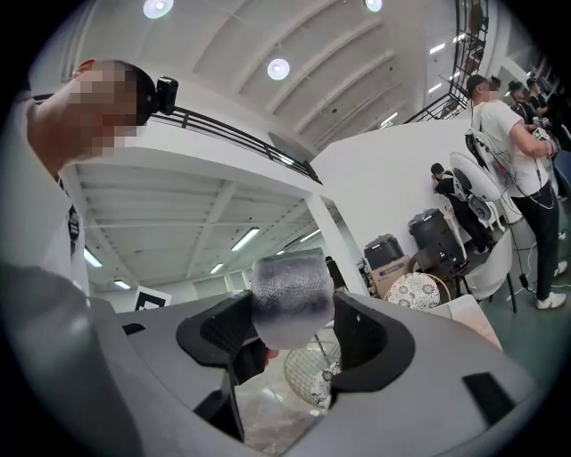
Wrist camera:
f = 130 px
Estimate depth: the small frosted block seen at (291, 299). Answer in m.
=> Around 0.09 meters
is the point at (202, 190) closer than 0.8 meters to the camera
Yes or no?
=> No
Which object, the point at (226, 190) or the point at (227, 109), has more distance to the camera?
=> The point at (227, 109)
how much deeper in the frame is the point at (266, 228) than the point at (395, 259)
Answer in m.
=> Around 1.99 meters
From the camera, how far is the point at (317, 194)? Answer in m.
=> Around 2.47 meters
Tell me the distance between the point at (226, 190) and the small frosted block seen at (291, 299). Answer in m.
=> Around 1.81 meters
